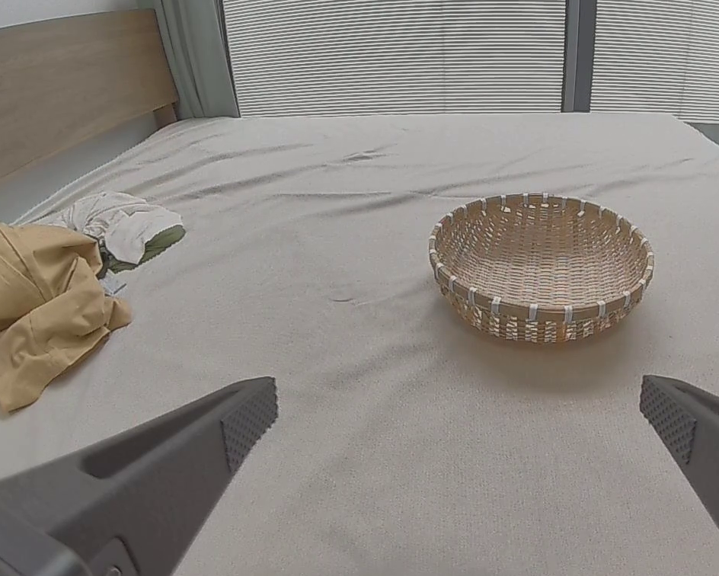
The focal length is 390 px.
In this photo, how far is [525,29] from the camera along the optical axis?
1119mm

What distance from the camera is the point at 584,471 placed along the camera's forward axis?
0.970 ft

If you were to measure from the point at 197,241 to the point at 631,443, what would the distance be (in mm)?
724

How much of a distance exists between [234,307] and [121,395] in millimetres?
188

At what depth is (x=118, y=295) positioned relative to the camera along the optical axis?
633mm

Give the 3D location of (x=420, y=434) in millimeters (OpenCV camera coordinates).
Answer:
(52, 138, 369)

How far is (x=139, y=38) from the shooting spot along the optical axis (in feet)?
4.102

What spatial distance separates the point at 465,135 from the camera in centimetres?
102.9

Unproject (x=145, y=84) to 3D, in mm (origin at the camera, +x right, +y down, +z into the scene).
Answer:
(-859, -710, 1331)

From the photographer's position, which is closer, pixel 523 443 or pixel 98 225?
pixel 523 443

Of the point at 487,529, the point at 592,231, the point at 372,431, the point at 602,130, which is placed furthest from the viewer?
the point at 602,130

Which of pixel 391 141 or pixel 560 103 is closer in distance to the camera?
pixel 391 141

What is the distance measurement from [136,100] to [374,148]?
985 mm

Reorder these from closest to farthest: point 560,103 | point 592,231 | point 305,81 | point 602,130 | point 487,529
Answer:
1. point 487,529
2. point 592,231
3. point 602,130
4. point 560,103
5. point 305,81

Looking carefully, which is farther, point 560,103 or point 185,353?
point 560,103

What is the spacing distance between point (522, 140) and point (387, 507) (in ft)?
3.090

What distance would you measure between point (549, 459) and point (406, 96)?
1.377 metres

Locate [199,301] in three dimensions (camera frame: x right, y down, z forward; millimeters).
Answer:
(-237, 26, 594)

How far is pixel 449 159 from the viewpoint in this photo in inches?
34.84

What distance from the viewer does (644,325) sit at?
39.1 centimetres

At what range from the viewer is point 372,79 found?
137.1cm

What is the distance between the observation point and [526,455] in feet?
1.062

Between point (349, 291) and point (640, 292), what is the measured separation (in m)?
0.364
